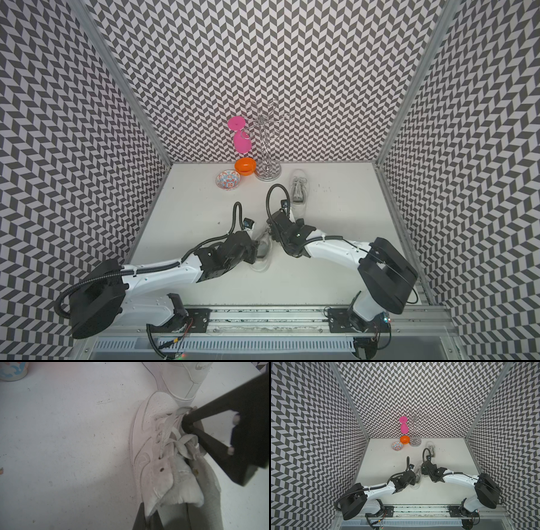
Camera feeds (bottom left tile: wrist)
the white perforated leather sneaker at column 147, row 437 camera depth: 15.1 cm
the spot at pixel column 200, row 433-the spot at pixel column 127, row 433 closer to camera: the spot at pixel column 200, row 433
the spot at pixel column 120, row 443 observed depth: 19.1 cm
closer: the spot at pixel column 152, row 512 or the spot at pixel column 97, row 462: the spot at pixel column 152, row 512
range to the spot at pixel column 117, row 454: 18.2 cm
